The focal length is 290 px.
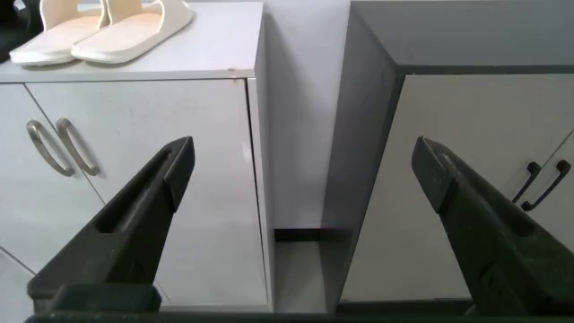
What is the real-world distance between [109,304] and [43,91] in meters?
0.477

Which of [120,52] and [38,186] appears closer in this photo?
[120,52]

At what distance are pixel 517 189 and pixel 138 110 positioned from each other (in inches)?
26.86

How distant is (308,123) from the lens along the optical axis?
31.01 inches

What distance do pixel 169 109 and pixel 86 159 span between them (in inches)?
7.98

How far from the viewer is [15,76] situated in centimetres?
38.5

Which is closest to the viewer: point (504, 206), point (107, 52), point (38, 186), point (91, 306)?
point (91, 306)

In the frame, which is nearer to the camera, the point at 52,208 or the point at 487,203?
the point at 487,203

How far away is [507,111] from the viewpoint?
433 millimetres

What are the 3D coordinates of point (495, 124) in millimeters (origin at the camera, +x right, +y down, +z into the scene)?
(326, -54, 447)

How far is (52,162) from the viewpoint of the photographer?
0.485 m

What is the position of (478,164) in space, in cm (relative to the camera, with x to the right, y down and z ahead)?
(33.6, 0.9, 50.3)

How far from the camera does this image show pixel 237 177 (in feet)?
1.767

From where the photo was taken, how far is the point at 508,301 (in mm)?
70

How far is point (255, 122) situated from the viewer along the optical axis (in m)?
0.451

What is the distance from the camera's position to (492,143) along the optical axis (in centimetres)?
47.3

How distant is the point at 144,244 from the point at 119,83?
39.1 cm

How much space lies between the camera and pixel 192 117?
1.453 ft

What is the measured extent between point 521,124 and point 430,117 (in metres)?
0.150

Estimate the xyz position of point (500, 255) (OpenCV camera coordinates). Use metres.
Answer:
(0.055, 0.024, 0.073)

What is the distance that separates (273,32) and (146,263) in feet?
2.032

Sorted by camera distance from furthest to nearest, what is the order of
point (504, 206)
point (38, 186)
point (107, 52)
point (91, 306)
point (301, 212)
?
point (301, 212) → point (38, 186) → point (107, 52) → point (504, 206) → point (91, 306)

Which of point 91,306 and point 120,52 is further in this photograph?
point 120,52
